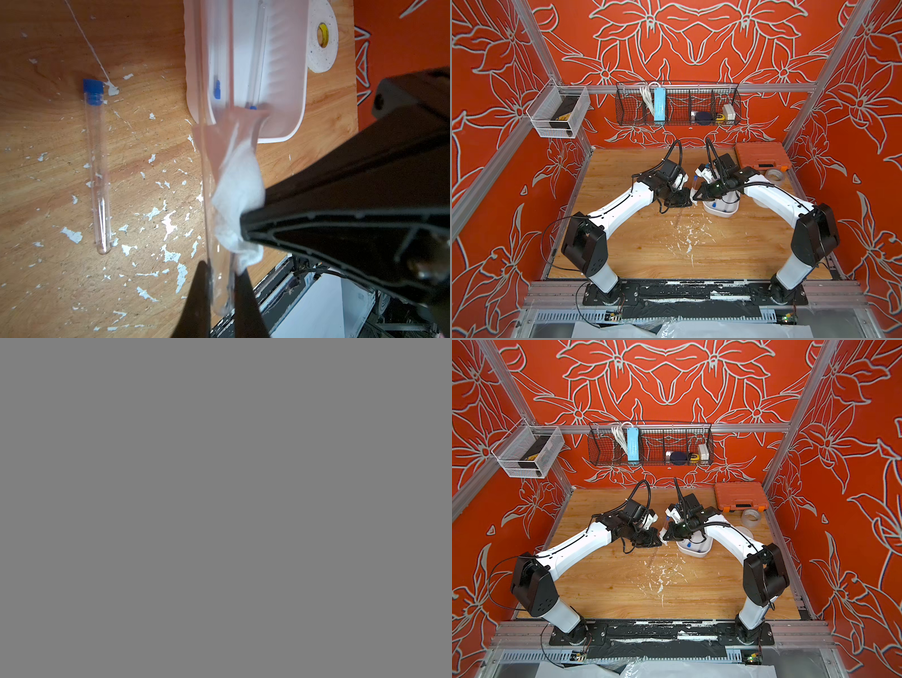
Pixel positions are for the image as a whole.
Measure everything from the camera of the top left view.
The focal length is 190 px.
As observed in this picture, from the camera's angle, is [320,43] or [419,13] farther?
[419,13]

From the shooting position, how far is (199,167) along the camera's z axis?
25.5 centimetres

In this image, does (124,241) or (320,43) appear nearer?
(124,241)

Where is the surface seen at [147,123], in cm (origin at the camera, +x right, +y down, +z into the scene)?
(-8.7, -4.8, 21.1)

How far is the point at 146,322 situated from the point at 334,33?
0.56 meters

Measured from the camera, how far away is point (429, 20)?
405mm

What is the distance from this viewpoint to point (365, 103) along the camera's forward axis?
552 millimetres

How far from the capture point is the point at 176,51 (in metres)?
0.22

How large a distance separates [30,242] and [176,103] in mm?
186

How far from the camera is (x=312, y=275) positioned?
0.46 metres

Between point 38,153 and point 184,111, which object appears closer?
point 38,153

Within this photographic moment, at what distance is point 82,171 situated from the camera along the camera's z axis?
18.4cm

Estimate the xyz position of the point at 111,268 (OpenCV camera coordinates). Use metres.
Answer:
(-0.125, 0.102, 0.210)

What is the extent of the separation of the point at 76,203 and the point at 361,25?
27.89 inches

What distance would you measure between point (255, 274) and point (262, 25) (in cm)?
38.5

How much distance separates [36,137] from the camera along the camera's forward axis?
0.534 ft

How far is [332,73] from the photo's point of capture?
41.0cm

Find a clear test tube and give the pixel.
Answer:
(221, 290)
